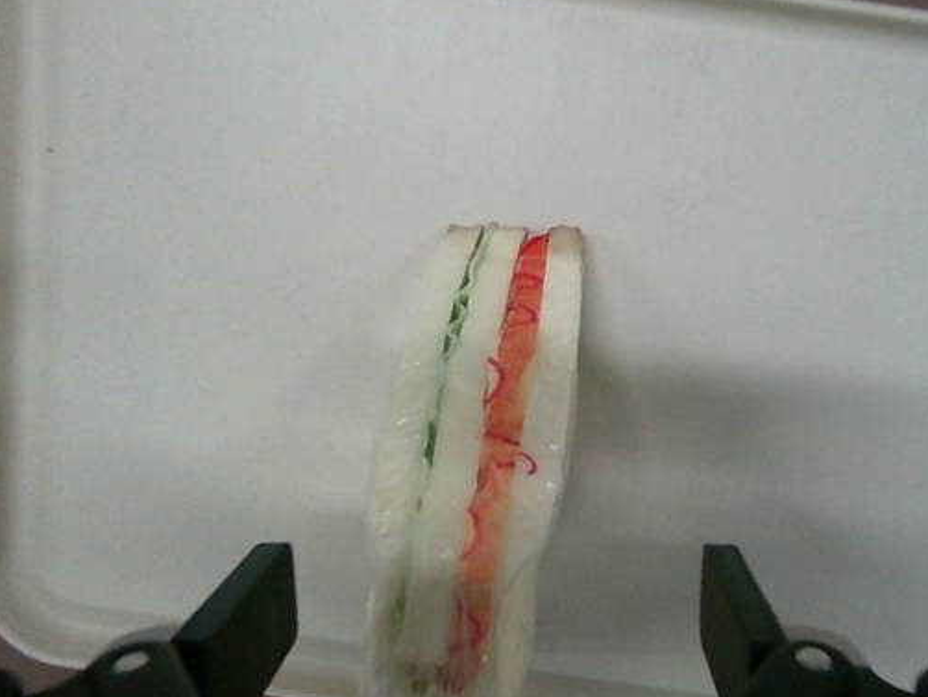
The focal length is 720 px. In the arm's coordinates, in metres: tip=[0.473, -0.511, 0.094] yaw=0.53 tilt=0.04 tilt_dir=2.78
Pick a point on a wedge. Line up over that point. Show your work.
Wedge: pixel (470, 483)
Spot straight below the gripper: (511, 523)
Offset right in the image ≈ -0.011 m
Offset up in the image ≈ 0.010 m
Image right, in the arm's axes = (cos(yaw), sin(yaw)) = (cos(0.53), sin(0.53)) = (0.863, 0.506)
Image up, in the arm's axes = (-sin(yaw), cos(yaw)) = (-0.506, 0.863)
Move = offset right · image right + offset up · image up = -0.011 · (0.863, 0.506) + 0.010 · (-0.506, 0.863) = (-0.015, 0.003) m
New position = tip + move = (0.473, -0.511) + (-0.015, 0.003) = (0.458, -0.508) m
Length of the move = √((-0.015)² + 0.003²) = 0.015 m
Lined up before moving (within 0.02 m)? 0.015 < 0.02, so yes
